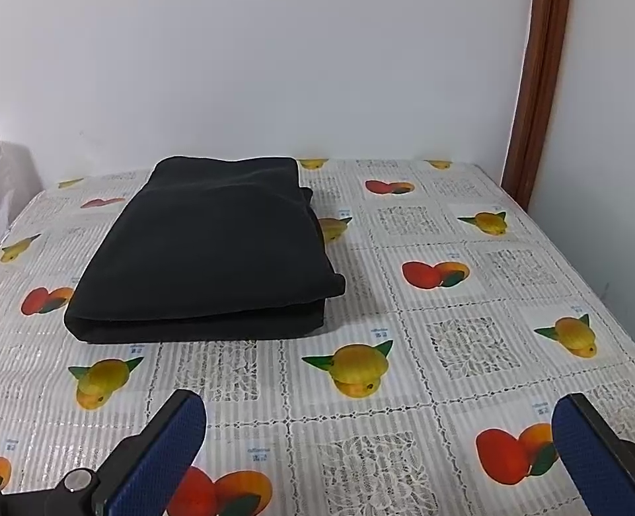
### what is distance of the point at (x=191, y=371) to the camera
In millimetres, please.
358 millimetres

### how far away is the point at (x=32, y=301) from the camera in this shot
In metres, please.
0.431 metres

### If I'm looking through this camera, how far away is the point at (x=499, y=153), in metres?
0.784 metres

